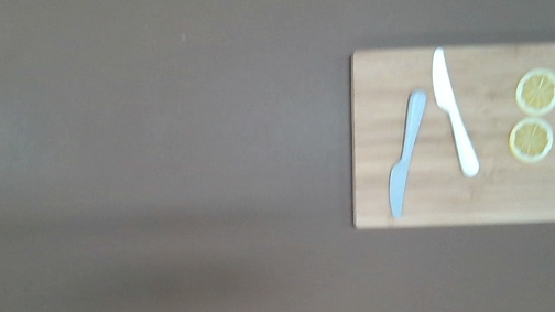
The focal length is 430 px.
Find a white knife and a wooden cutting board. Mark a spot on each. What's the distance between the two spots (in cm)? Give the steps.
White knife: pixel (454, 113), depth ~ 57.3 cm
Wooden cutting board: pixel (475, 196), depth ~ 58.7 cm
Gap across the image ~ 11.8 cm
Depth gap = 58.7 - 57.3 = 1.4 cm
Total distance = sqrt(gap across the image**2 + depth gap**2) = sqrt(11.8**2 + 1.4**2) = 11.9 cm
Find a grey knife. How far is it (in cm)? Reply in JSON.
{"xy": [405, 152], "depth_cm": 57.8}
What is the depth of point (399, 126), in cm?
57.6
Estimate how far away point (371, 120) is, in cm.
57.6
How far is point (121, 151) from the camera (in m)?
0.596
